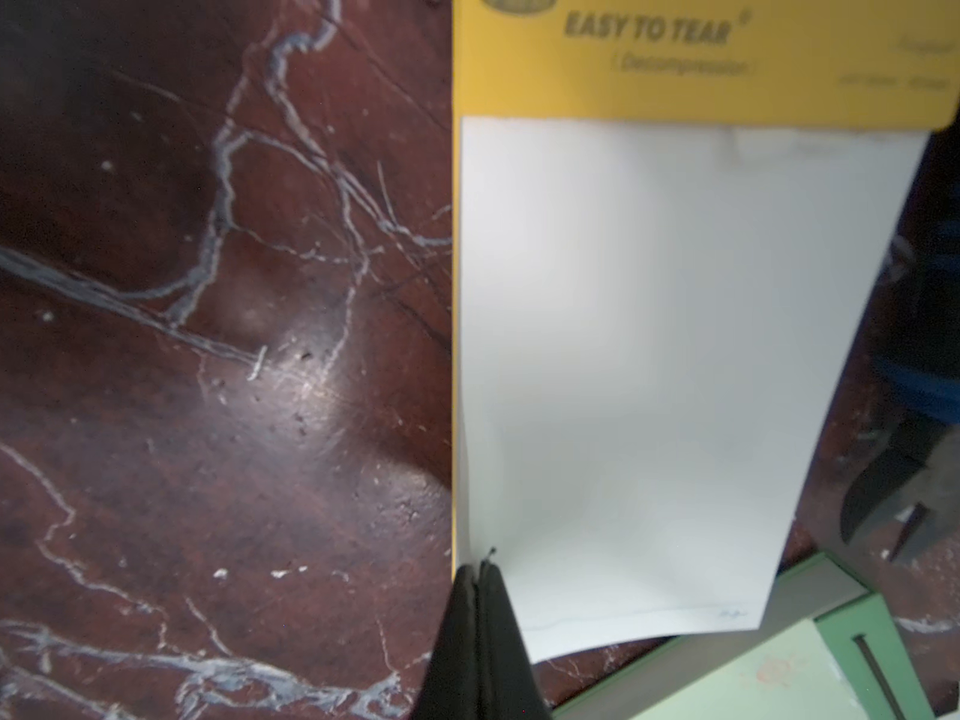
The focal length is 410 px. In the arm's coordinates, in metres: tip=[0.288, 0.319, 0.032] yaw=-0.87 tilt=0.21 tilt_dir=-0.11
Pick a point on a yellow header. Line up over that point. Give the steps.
Yellow header: pixel (830, 63)
Where the gripper would land: (471, 547)
Gap right in the image ≈ 0.058 m
Gap up in the image ≈ 0.100 m
Image right, in the arm's axes = (cos(yaw), sin(yaw)) = (cos(-0.87), sin(-0.87)) = (0.645, -0.764)
Image up, in the arm's axes = (-sin(yaw), cos(yaw)) = (0.764, 0.645)
Move = gap right * image right + gap up * image up = 0.058 * (0.645, -0.764) + 0.100 * (0.764, 0.645) = (0.114, 0.020) m
New position = tip + move = (0.288, 0.319) + (0.114, 0.020) = (0.402, 0.339) m
Length of the move = sqrt(0.114^2 + 0.020^2) = 0.116 m
Lined up already (within 0.02 m)? 0.116 >= 0.02, so no
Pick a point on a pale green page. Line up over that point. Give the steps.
Pale green page: pixel (786, 681)
Where the gripper would land: (471, 547)
Gap right in the image ≈ 0.103 m
Gap up in the image ≈ -0.057 m
Image right, in the arm's axes = (cos(yaw), sin(yaw)) = (cos(-0.87), sin(-0.87)) = (0.645, -0.764)
Image up, in the arm's axes = (-sin(yaw), cos(yaw)) = (0.764, 0.645)
Move = gap right * image right + gap up * image up = 0.103 * (0.645, -0.764) + (-0.057) * (0.764, 0.645) = (0.023, -0.115) m
New position = tip + move = (0.288, 0.319) + (0.023, -0.115) = (0.311, 0.204) m
Length of the move = sqrt(0.023^2 + (-0.115)^2) = 0.117 m
Lined up already (within 0.02 m)? 0.117 >= 0.02, so no
